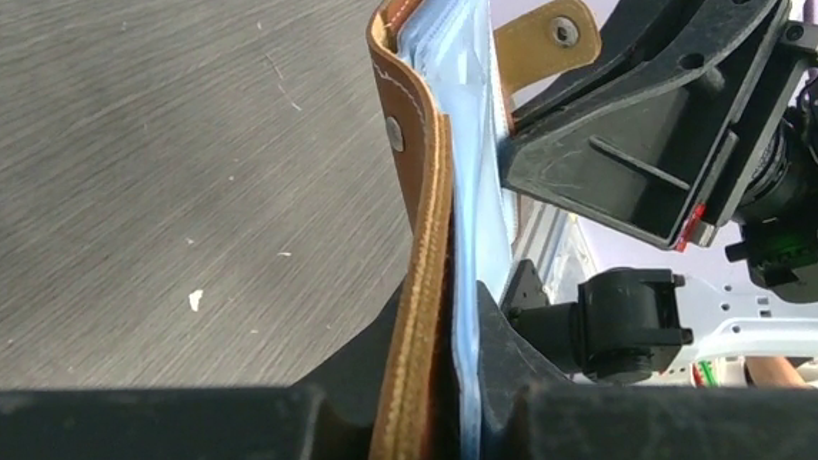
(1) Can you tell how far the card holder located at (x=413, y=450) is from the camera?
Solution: 6.2 centimetres
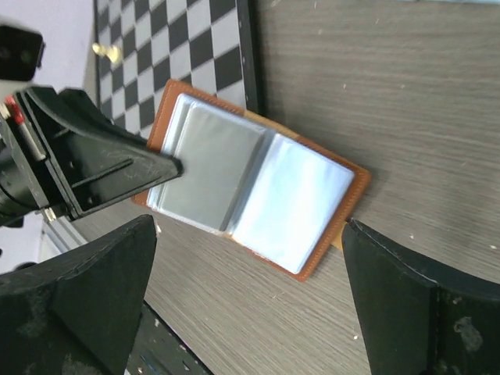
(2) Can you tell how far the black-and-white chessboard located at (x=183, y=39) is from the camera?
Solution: 36.5 centimetres
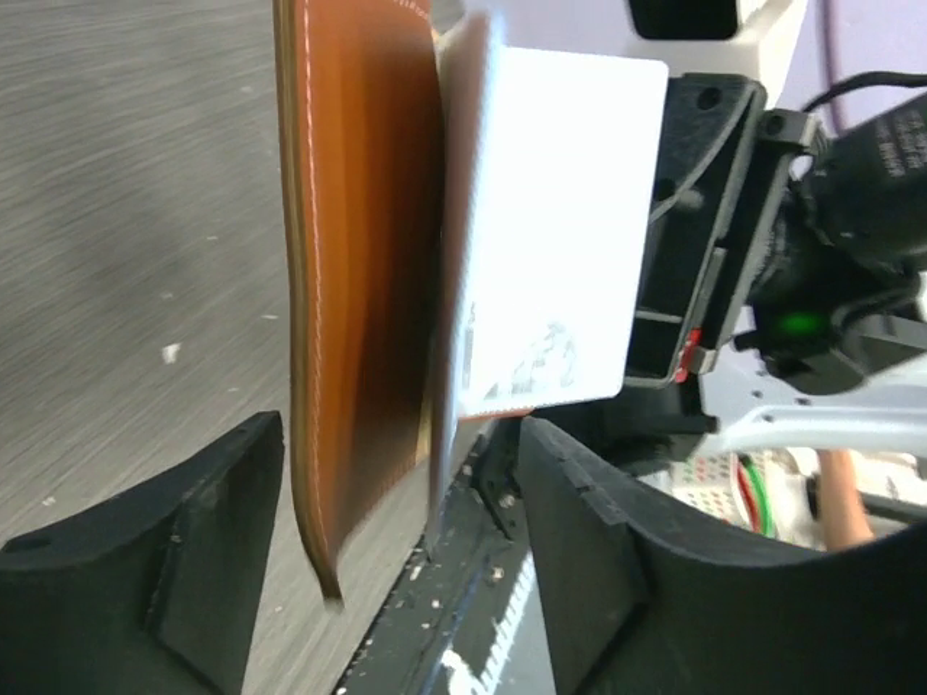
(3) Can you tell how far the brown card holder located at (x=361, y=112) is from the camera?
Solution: 9.6 centimetres
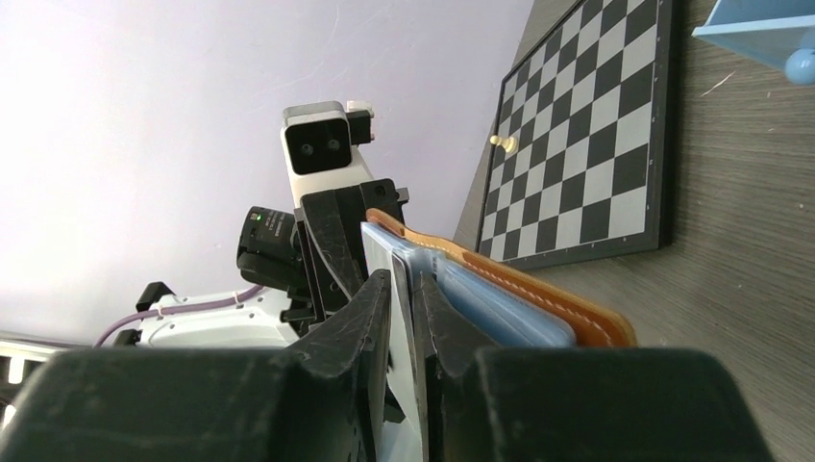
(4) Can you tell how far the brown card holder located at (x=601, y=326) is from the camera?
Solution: 9.4 centimetres
